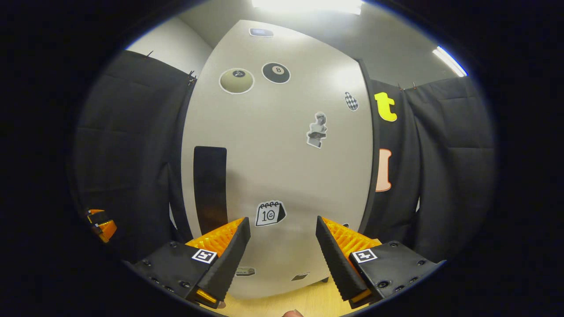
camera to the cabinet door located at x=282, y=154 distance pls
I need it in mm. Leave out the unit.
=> 171
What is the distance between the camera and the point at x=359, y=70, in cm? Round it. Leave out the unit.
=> 25
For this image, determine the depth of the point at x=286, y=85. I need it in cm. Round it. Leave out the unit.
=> 17
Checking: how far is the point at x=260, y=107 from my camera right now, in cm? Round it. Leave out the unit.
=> 16
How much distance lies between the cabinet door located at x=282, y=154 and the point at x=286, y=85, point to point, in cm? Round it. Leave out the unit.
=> 11
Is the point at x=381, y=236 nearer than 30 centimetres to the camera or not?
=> No.
